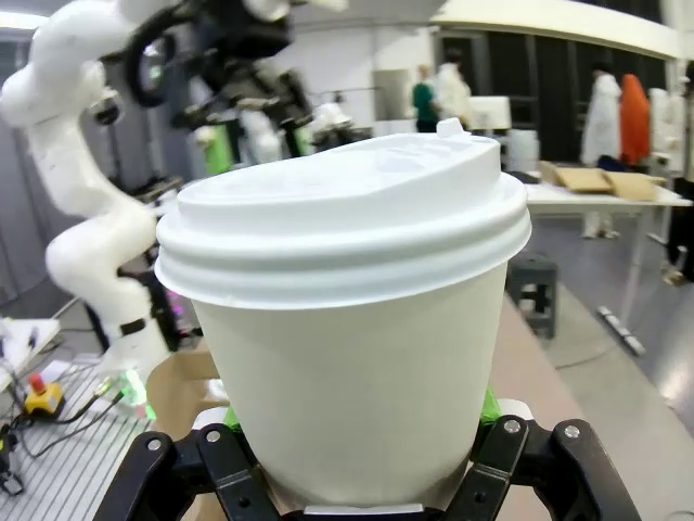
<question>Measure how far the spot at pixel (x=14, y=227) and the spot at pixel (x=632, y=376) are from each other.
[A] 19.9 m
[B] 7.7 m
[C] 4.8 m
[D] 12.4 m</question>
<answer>C</answer>
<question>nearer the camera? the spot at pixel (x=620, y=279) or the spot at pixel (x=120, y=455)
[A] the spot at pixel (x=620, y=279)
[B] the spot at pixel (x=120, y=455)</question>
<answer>B</answer>
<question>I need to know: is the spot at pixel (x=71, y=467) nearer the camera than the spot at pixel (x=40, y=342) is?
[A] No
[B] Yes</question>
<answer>B</answer>
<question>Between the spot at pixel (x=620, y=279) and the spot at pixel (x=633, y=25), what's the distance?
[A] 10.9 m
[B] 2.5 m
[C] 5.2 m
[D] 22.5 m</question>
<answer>C</answer>
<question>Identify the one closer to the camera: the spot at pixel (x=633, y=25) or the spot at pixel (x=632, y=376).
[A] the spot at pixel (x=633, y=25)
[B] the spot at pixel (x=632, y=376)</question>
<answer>B</answer>
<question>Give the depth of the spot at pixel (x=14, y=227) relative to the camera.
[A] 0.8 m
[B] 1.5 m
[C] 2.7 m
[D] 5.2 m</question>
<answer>C</answer>
